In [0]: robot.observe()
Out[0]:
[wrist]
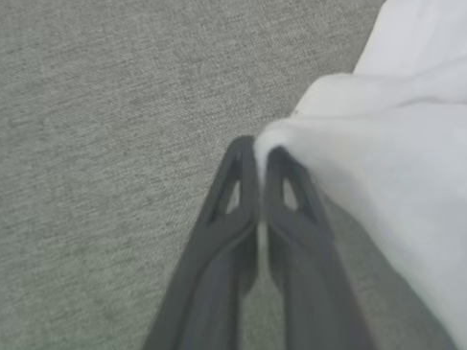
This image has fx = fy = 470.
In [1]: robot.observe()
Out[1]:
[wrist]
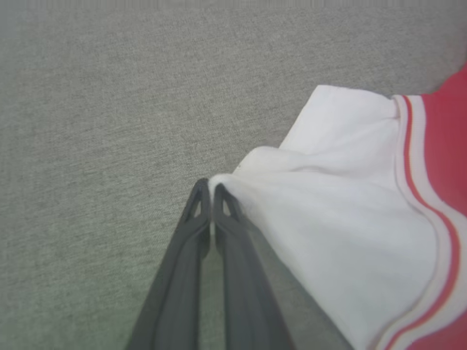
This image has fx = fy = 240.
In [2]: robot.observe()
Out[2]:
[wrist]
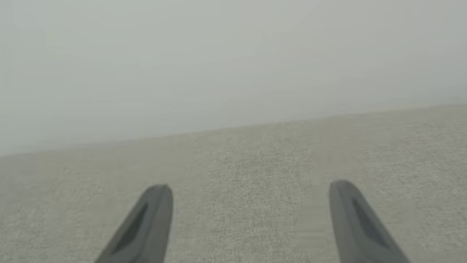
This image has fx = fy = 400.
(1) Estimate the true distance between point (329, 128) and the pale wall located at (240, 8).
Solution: 229 millimeters.
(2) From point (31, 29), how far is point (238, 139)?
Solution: 338 millimeters.
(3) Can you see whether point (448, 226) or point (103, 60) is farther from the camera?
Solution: Point (103, 60).
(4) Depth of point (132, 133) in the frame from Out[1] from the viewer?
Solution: 144 millimeters.
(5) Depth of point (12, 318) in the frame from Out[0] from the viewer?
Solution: 153 millimeters.
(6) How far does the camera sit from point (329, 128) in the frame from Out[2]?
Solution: 386 millimeters.
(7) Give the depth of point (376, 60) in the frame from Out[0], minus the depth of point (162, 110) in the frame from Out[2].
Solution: -451 millimeters.
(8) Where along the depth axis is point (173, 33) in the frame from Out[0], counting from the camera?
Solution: 172 millimeters.
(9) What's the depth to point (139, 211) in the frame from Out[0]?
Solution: 156 millimeters.
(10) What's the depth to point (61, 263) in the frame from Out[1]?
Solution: 119 millimeters.
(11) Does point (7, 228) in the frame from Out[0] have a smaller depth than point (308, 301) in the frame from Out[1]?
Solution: No.
